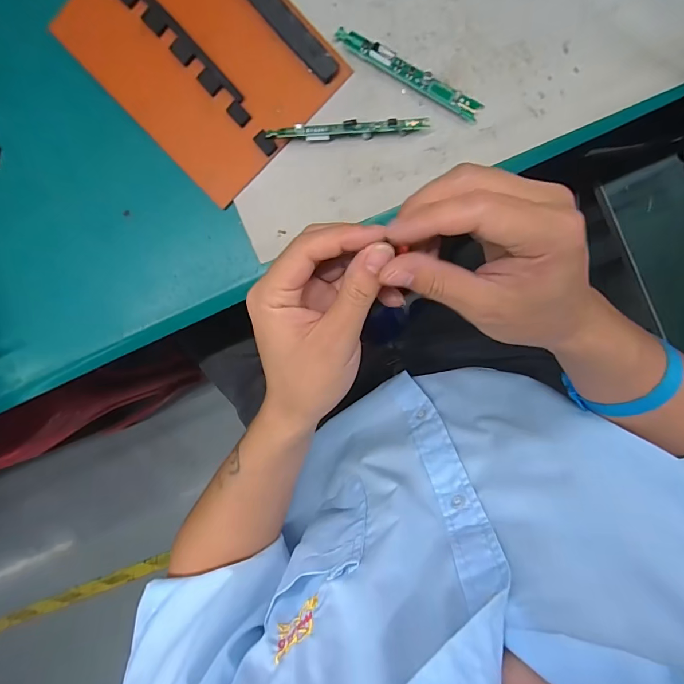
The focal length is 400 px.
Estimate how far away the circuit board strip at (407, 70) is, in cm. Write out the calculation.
Edge pixels: (336, 31), (476, 114)
True size ≈ 10.9 cm
Apparent size = √((476 - 336)² + (114 - 31)²) = 163 px
Depth = focal length · true size / apparent size = 400 · 10.9 / 163 = 26.7 cm
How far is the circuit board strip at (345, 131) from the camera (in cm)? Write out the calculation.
Edge pixels: (263, 135), (429, 125)
True size ≈ 11.4 cm
Apparent size = √((429 - 263)² + (135 - 125)²) = 166 px
Depth = focal length · true size / apparent size = 400 · 11.4 / 166 = 27.5 cm
